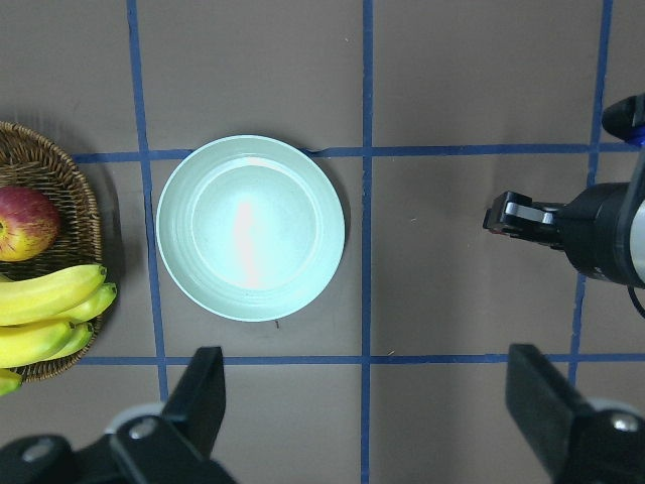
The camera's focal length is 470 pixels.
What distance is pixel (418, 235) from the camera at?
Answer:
About 0.517 meters
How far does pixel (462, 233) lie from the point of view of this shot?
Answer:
About 0.516 meters
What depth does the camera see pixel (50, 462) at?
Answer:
About 0.089 meters
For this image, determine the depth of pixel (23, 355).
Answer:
About 0.453 meters
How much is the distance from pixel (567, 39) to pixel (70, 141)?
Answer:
About 0.527 meters
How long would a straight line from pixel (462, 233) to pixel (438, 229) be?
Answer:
About 0.026 meters
